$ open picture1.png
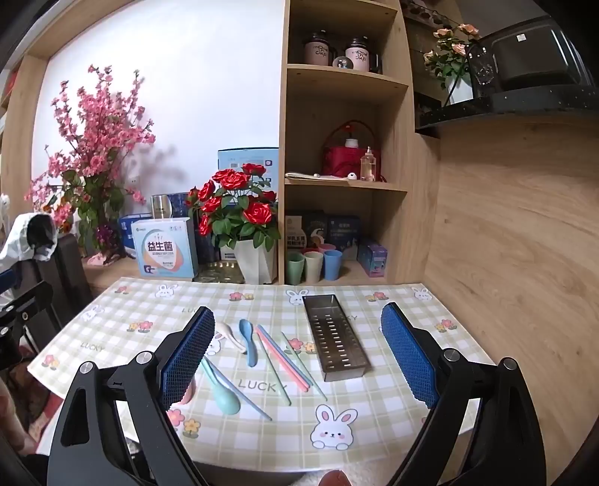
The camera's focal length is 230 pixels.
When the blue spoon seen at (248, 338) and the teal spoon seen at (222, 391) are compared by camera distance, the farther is the blue spoon.
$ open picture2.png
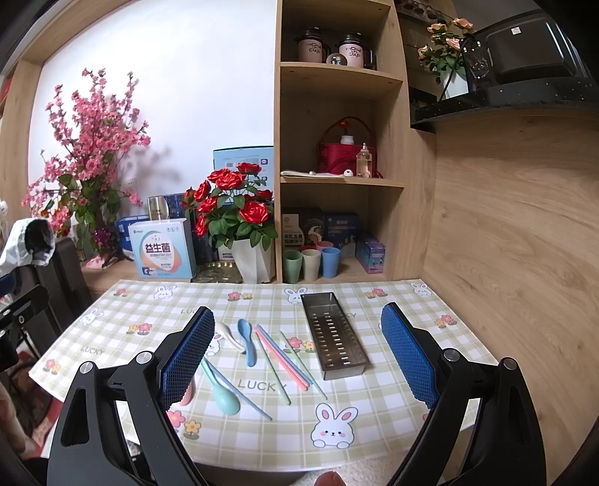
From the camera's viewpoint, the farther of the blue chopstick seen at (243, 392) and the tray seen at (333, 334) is the tray.
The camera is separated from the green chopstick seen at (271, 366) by 44 cm.
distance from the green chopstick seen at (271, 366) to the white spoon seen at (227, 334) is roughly 15 cm
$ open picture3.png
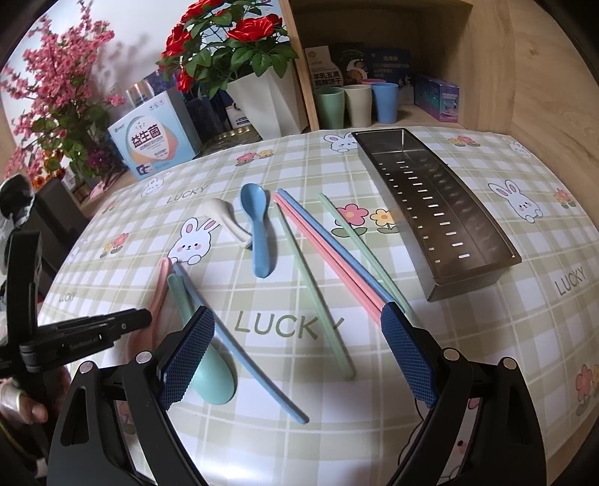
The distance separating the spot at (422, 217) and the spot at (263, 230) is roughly 18 cm.
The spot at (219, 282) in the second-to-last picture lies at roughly 85 cm from the camera.
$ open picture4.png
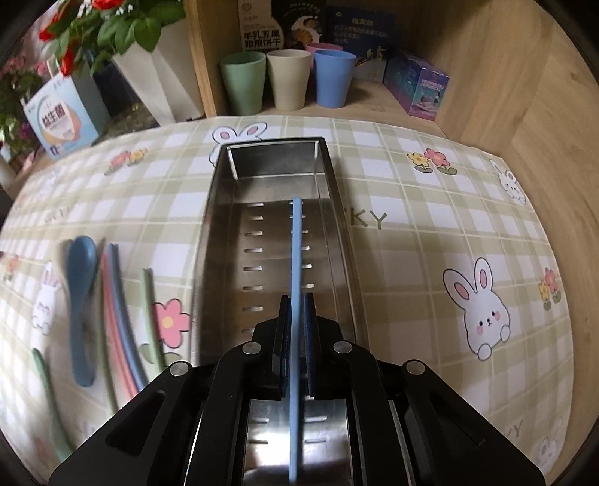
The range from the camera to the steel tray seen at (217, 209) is 16 cm.
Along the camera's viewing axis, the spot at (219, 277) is 16 cm out.
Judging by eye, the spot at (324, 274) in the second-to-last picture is 21 cm from the camera.
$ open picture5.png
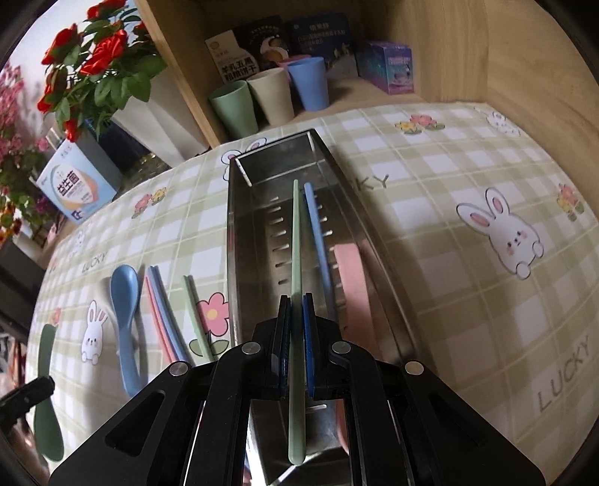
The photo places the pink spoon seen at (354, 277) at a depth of 14 cm.
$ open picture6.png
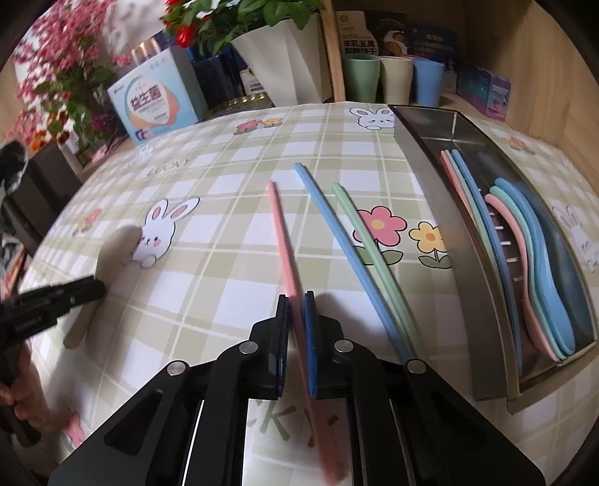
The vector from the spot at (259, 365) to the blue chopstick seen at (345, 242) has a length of 10 cm.
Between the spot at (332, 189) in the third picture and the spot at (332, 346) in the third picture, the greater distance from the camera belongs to the spot at (332, 189) in the third picture.
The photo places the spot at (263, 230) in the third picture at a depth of 25 cm.
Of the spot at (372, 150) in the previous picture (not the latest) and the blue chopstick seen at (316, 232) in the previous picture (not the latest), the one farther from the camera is the spot at (372, 150) in the previous picture (not the latest).
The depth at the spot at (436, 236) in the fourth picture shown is 19 cm.
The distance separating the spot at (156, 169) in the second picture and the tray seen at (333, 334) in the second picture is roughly 111 cm.
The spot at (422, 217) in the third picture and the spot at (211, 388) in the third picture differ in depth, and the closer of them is the spot at (211, 388) in the third picture.
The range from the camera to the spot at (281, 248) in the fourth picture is 18 cm.
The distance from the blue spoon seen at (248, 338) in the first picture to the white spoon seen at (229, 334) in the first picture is 5 cm.
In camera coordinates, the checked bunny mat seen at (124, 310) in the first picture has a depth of 56 cm.
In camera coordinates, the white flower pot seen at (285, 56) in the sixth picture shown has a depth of 29 cm.
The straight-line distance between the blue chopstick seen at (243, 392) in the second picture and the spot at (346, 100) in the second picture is 111 cm.
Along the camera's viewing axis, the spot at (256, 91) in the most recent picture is 57 cm out.
